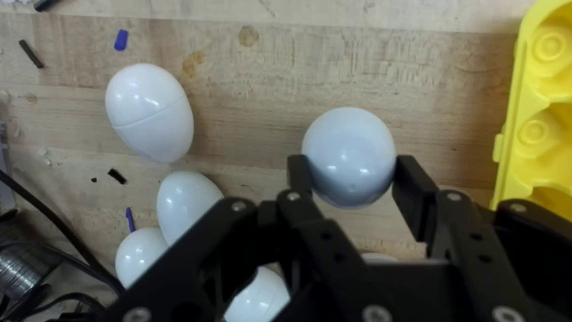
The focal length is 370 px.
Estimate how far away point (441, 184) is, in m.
0.233
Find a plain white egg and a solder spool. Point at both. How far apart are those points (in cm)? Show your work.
Plain white egg: at (348, 148), depth ≈ 15.8 cm
Solder spool: at (10, 256), depth ≈ 26.4 cm
Difference across the image ≈ 23.8 cm
Depth difference = 26.4 − 15.8 = 10.6 cm
Straight-line distance = √(difference across the image² + depth difference²) = √(23.8² + 10.6²) = 26.1 cm
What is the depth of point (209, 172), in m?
0.256
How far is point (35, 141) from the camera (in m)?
0.271
